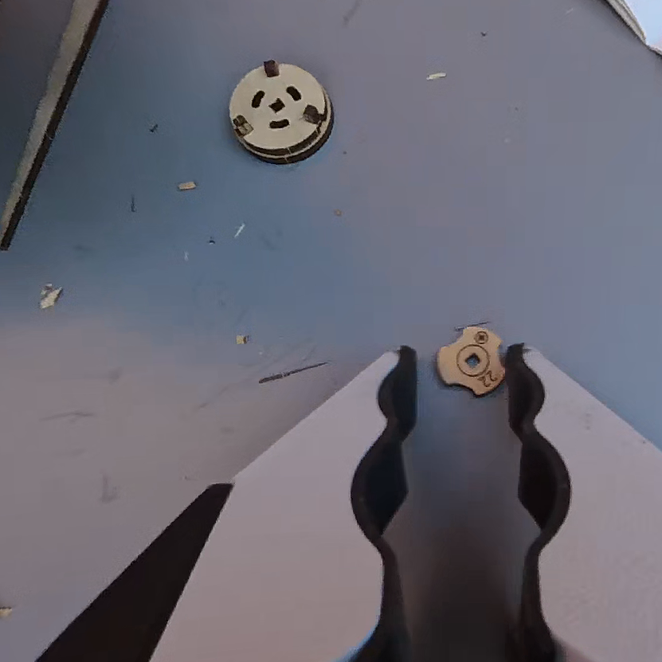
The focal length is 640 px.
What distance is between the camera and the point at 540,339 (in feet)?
0.50

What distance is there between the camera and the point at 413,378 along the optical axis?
0.437ft

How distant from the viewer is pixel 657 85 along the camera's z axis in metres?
0.16

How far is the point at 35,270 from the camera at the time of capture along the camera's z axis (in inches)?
7.32

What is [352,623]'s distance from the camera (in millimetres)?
71

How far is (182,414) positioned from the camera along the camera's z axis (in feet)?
0.54

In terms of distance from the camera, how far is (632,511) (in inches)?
3.11

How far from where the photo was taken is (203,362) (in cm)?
16.9

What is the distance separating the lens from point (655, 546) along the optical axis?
0.07 metres
